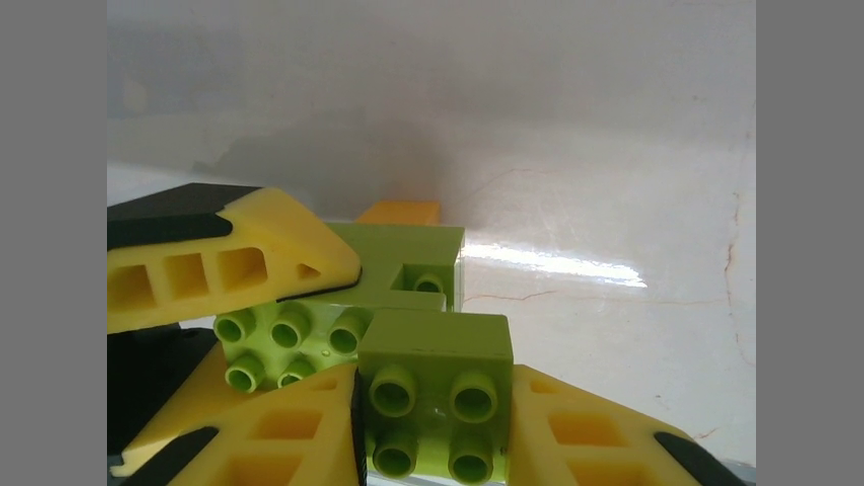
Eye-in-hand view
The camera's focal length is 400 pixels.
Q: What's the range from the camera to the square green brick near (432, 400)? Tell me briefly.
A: 8.1 centimetres, roughly.
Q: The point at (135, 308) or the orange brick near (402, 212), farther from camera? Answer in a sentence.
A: The orange brick near (402, 212) is the more distant one.
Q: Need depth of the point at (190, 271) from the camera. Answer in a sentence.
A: It's about 9.4 centimetres away.
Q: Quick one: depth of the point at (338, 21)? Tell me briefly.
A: Somewhere near 17.5 centimetres.
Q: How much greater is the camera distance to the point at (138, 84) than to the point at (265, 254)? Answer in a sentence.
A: It's 10.7 centimetres farther away.
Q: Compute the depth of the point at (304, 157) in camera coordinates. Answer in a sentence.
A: It's 20.2 centimetres away.
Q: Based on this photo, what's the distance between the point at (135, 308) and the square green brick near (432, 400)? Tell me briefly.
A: Just about 7.0 centimetres.
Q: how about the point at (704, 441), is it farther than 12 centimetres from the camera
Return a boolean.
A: true
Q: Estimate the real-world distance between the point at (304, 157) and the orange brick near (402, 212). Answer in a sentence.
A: I'd say 6.0 centimetres.
